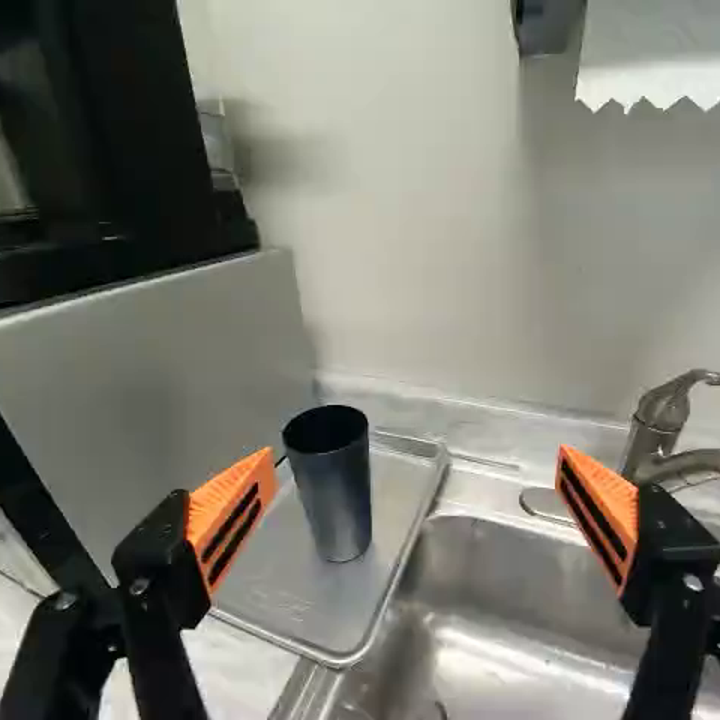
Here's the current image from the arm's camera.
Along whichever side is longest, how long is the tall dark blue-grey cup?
About 179mm
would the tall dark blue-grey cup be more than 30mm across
Yes
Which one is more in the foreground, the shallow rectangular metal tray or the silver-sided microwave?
The silver-sided microwave
